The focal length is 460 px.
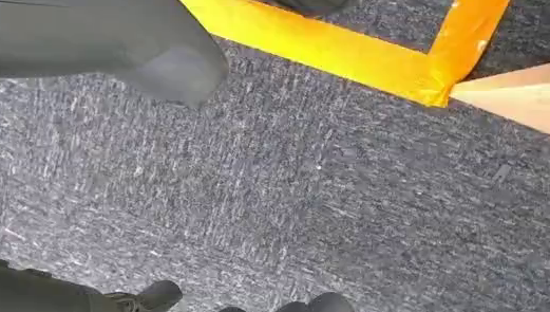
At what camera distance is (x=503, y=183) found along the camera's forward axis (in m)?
0.635

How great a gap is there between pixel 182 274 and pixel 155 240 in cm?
7.0

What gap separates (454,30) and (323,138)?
212 millimetres

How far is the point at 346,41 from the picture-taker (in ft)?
2.103

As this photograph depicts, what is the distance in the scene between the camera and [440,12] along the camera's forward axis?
621mm

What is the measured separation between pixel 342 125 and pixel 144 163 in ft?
1.009

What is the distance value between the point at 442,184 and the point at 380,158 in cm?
9.0

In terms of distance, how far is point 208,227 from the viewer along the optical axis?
2.310ft

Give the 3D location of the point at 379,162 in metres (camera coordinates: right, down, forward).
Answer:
(0.144, 0.010, 0.655)

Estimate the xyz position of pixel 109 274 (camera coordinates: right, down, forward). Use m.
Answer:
(-0.283, 0.202, 0.743)

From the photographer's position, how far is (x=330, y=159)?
0.664 metres

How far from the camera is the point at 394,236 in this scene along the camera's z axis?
0.665 meters

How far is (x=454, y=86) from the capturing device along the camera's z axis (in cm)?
59.5

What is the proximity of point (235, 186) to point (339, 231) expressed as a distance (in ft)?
0.546

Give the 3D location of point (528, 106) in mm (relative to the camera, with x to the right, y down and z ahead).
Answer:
(227, -43, 439)

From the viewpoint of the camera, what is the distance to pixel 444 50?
2.052ft

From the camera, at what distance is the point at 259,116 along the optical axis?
2.198 feet

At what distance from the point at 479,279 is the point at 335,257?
200 millimetres
